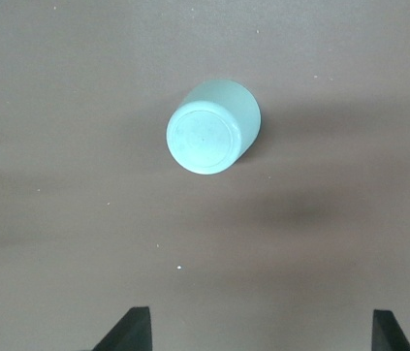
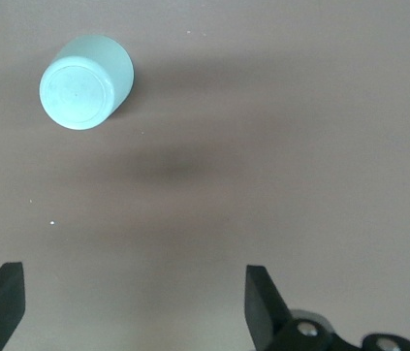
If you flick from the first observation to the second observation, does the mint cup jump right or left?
left
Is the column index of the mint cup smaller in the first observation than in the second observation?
no
